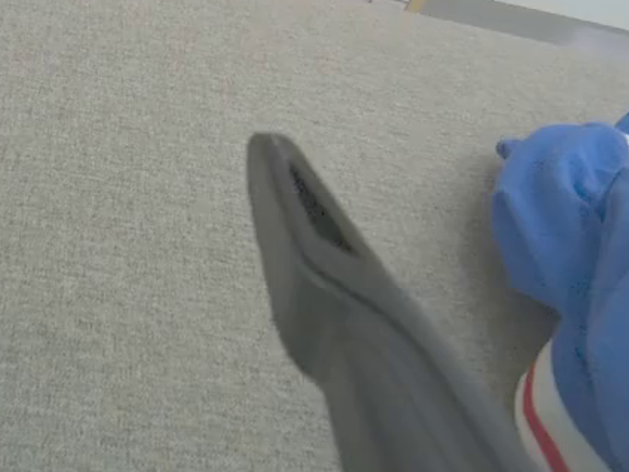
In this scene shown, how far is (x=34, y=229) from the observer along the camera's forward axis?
0.717 ft

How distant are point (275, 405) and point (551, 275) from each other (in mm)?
92

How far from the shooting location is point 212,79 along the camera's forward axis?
31.1cm

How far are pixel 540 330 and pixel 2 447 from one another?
186 millimetres

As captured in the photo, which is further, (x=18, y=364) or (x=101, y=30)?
(x=101, y=30)

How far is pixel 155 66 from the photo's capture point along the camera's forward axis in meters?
0.30

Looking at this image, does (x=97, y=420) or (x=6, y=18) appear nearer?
(x=97, y=420)

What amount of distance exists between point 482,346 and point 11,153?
0.17 metres

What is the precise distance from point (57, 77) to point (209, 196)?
0.08m

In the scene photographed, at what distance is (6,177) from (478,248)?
0.574 feet

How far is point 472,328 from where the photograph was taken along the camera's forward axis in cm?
27.2

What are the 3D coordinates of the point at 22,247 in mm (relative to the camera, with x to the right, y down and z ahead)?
(-87, 5, 212)

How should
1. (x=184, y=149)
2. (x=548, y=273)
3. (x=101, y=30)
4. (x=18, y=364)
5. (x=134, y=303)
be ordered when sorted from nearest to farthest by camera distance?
(x=18, y=364) → (x=134, y=303) → (x=548, y=273) → (x=184, y=149) → (x=101, y=30)

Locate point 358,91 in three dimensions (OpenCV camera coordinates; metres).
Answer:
(0.021, -0.067, 0.349)

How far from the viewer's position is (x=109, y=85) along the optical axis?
0.918 ft

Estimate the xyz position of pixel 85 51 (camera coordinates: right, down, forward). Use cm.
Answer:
(-9.3, -7.7, 29.0)

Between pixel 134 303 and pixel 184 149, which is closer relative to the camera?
pixel 134 303

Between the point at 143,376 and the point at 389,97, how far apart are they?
20.0 cm

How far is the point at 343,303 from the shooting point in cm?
8.2

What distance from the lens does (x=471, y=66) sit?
416 millimetres

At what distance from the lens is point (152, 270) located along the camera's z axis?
22.9cm

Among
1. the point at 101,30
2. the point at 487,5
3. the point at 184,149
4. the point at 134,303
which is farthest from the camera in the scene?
the point at 487,5

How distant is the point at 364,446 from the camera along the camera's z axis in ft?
0.25
